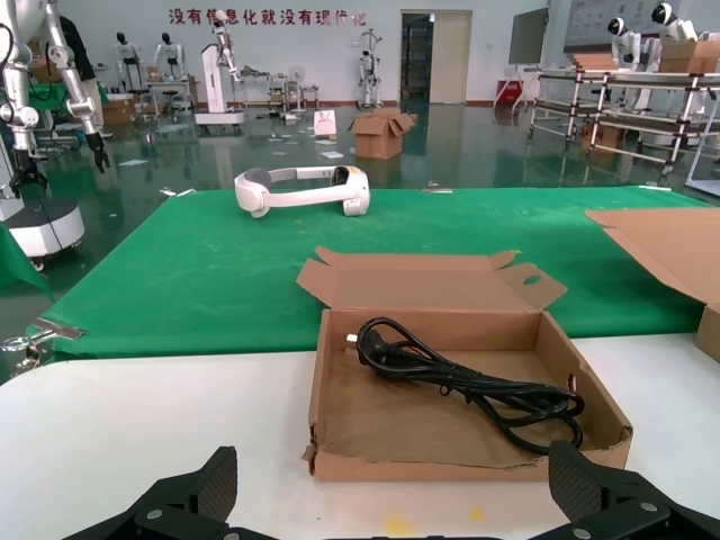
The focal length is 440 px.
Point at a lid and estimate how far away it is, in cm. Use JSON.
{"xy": [423, 281], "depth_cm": 60.7}
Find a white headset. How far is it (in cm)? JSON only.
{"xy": [349, 188], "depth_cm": 88.9}
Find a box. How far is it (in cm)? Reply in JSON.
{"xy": [384, 443], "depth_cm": 35.8}
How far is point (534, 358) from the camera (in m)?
0.454
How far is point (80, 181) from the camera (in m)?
3.561
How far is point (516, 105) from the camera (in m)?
6.282
